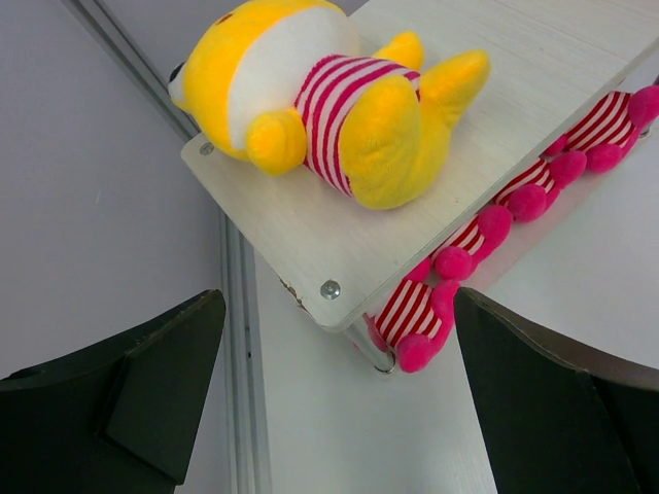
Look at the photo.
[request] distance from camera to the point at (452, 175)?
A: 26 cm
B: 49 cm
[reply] A
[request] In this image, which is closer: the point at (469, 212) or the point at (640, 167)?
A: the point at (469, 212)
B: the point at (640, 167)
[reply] A
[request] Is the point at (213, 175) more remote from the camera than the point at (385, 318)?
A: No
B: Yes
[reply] A
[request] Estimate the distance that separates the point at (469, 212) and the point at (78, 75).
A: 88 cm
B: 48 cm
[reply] B
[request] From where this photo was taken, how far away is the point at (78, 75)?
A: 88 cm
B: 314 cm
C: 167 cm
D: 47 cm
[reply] D
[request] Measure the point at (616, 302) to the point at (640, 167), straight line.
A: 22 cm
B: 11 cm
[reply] A
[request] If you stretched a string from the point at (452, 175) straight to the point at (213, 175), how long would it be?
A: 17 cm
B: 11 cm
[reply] A
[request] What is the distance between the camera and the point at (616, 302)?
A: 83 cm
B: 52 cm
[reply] B
